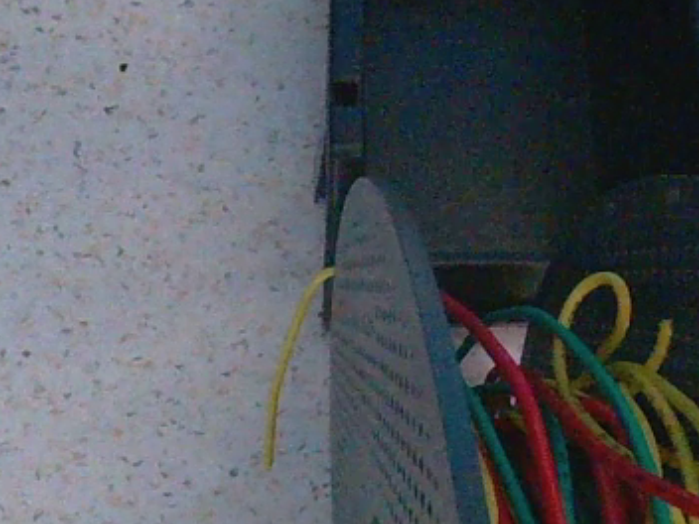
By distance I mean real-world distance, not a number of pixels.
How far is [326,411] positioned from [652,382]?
140 mm

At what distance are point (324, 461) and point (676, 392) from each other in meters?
0.146

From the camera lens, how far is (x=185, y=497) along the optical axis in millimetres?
259

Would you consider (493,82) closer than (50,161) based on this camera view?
No

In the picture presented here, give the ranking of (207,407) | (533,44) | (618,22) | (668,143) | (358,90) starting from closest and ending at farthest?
(358,90) < (668,143) < (207,407) < (618,22) < (533,44)

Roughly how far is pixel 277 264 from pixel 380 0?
0.365 feet

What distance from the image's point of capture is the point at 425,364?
0.096 meters

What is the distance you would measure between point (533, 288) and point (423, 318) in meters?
0.158

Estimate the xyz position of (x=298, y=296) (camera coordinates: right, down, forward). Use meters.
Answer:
(-0.018, 0.013, 0.279)

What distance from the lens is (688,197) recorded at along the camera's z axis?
153mm

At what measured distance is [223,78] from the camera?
0.296 meters

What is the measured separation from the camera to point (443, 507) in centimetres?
8.8

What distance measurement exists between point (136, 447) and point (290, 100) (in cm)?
13.7

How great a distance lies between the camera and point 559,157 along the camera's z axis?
0.298m

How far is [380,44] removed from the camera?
301 millimetres

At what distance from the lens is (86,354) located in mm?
267

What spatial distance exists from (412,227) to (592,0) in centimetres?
23.9

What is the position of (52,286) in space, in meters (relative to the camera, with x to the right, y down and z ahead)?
(-0.101, 0.009, 0.272)

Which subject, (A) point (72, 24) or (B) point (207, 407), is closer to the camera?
(B) point (207, 407)

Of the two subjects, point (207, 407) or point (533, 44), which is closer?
point (207, 407)

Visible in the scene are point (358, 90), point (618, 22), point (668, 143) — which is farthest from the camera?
point (618, 22)

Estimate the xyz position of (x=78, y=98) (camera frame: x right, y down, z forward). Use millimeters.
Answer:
(-96, -58, 289)

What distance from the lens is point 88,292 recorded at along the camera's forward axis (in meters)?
0.273
